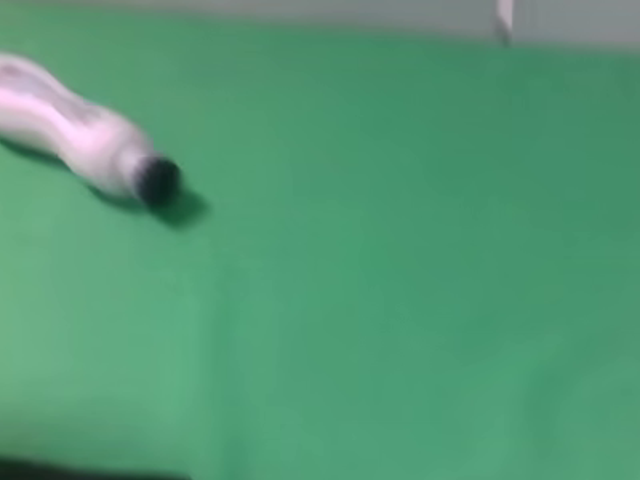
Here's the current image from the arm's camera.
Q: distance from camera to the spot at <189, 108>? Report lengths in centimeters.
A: Close to 57.5 cm.
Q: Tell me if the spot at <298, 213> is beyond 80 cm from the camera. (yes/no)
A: No
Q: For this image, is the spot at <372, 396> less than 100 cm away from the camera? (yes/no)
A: Yes
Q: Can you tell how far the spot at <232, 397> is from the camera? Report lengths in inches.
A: Its depth is about 17.4 in.
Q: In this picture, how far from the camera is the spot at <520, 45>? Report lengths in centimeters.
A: It's 59.3 cm away.
